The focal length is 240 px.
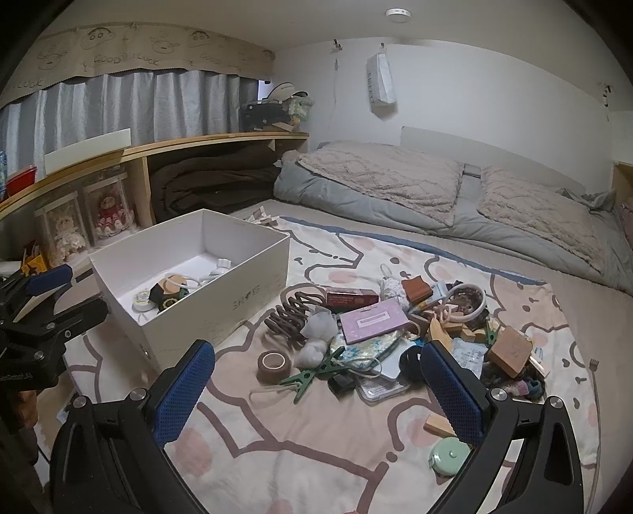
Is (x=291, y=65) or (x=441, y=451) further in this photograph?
(x=291, y=65)

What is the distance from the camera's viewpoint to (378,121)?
1112mm

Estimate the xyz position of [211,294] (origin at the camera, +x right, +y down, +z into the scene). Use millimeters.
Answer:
(-140, 29, 298)

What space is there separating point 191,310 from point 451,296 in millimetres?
417

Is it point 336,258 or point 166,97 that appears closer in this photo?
point 336,258

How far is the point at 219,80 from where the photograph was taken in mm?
919

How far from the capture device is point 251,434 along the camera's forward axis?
21.9cm

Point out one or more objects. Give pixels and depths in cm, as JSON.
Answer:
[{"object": "blanket", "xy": [300, 446], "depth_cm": 20.9}, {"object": "green clothespin", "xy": [312, 376], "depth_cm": 29.1}, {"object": "brown tape roll", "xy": [274, 365], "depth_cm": 29.4}, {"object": "pink card", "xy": [373, 319], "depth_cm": 35.1}, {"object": "mint round case", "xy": [447, 454], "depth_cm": 18.4}, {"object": "white box", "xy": [253, 273], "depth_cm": 37.1}]

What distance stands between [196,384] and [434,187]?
0.98 meters

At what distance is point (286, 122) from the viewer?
1.13 m

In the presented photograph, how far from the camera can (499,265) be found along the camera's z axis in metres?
0.63

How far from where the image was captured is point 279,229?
73.9 centimetres

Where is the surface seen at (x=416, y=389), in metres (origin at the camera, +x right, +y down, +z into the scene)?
(0.129, 0.154, 0.278)

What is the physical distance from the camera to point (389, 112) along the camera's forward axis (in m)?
1.06

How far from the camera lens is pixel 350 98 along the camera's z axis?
110.6 centimetres

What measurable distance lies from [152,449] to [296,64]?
1713mm

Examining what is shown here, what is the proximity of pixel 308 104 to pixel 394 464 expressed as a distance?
149.3cm

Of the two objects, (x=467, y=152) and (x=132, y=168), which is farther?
(x=467, y=152)
